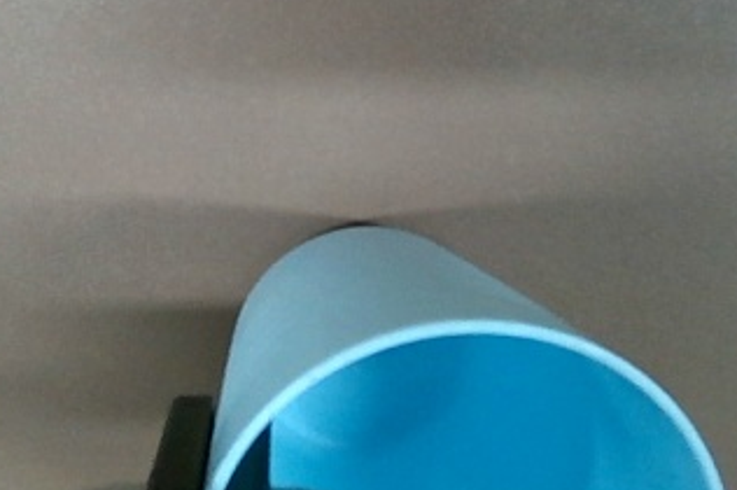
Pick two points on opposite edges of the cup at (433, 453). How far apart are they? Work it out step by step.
Physical size ≈ 6.7 cm
Edges: (212, 462), (706, 443)
Size in pixels = sqrt((706 - 212)^2 + (462 - 443)^2) = 494 px
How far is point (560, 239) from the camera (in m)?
0.20
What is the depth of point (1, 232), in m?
0.20
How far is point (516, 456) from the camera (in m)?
0.18
